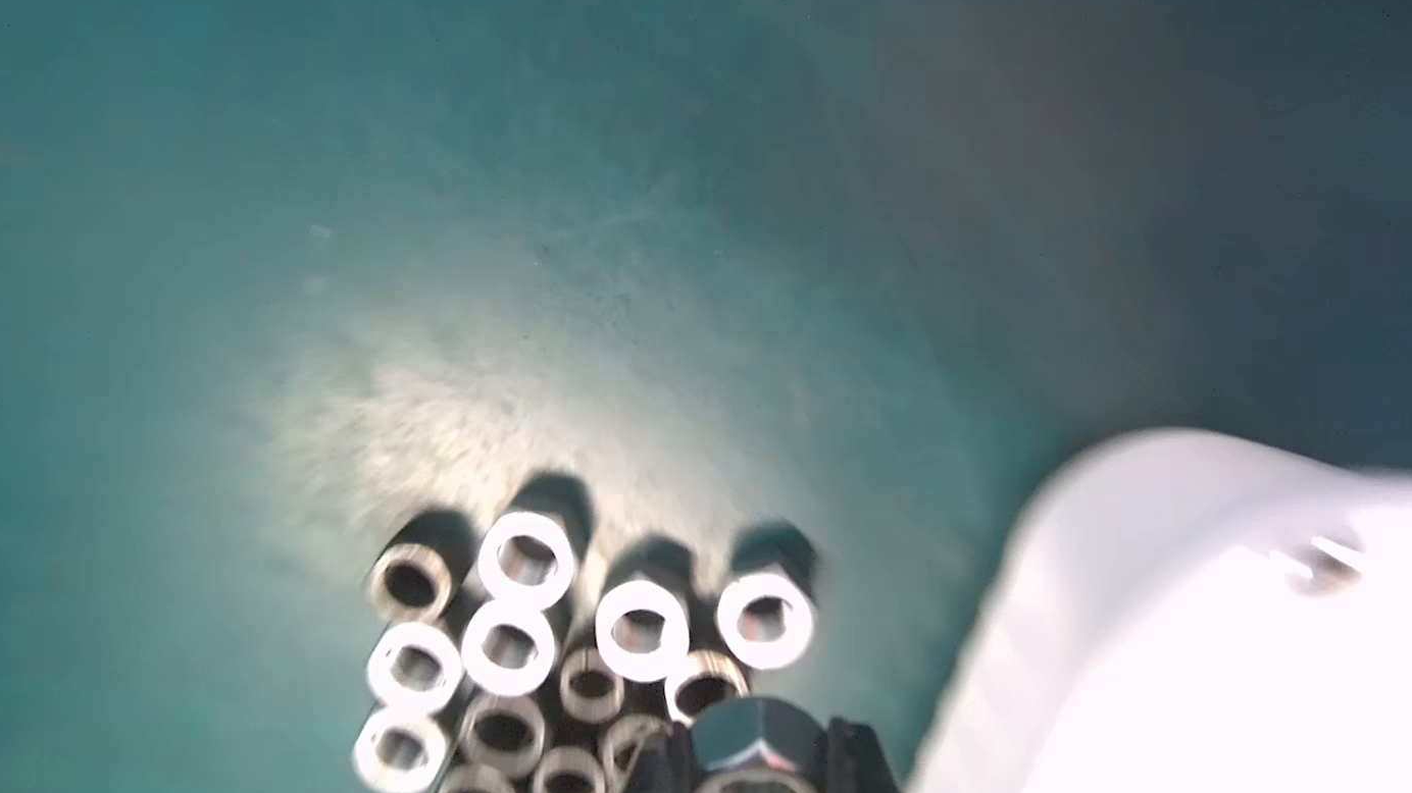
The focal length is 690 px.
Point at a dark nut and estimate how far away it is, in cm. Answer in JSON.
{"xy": [760, 741], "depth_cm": 8.2}
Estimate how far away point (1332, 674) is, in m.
0.19
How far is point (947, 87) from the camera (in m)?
0.16
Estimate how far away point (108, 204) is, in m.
0.17
